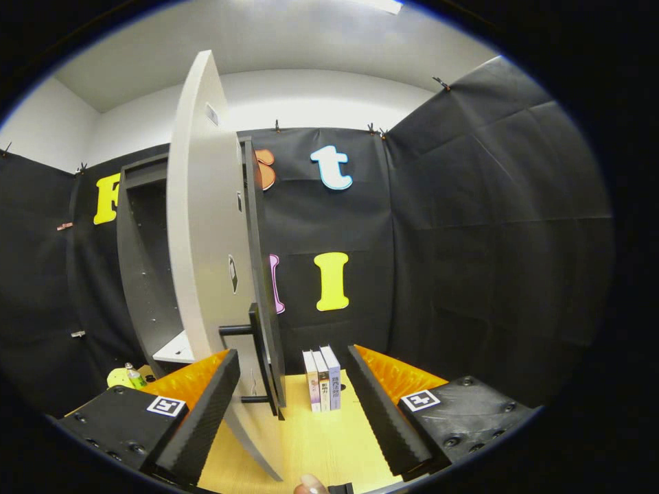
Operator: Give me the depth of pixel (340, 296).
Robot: 0.990 m
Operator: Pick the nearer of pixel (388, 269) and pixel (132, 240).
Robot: pixel (132, 240)
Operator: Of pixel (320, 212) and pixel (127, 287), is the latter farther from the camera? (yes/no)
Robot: no
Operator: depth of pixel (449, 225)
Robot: 0.756 m
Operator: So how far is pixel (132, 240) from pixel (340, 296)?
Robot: 0.848 m
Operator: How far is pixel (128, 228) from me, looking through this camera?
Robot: 0.407 m
